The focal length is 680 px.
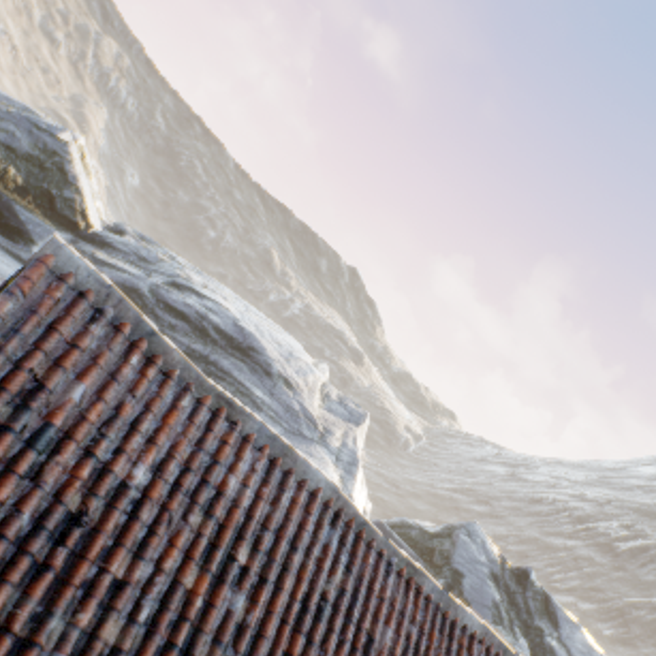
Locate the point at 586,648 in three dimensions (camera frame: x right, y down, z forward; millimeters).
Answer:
(9168, 11385, 22224)

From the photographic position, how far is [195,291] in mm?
25384

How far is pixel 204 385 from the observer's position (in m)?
6.26

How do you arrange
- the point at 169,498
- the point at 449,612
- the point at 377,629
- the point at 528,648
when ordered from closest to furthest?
1. the point at 169,498
2. the point at 377,629
3. the point at 449,612
4. the point at 528,648

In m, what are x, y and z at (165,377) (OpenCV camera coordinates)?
(-1.36, 0.46, 6.06)

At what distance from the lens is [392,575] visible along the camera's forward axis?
7.13m

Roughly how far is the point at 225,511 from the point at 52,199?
21658mm

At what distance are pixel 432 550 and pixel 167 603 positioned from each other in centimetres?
2171

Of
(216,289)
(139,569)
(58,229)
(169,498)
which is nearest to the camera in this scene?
(139,569)

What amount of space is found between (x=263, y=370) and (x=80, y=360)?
18.5m

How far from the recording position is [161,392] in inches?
234

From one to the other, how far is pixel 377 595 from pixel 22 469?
12.5ft

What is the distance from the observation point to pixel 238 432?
6.37 meters

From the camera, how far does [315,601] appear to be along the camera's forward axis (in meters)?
6.28

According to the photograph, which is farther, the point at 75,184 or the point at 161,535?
the point at 75,184

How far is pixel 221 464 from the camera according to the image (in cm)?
608

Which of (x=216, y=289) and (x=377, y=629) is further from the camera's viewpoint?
(x=216, y=289)

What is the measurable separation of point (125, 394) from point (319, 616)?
2.70m

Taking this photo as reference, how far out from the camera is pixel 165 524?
5.47 m

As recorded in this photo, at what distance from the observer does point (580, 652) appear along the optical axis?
2187 cm

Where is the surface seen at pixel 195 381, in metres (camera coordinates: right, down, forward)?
(-1.14, 0.51, 6.22)

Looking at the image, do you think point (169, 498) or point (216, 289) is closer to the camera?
point (169, 498)

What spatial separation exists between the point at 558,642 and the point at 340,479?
9.57m
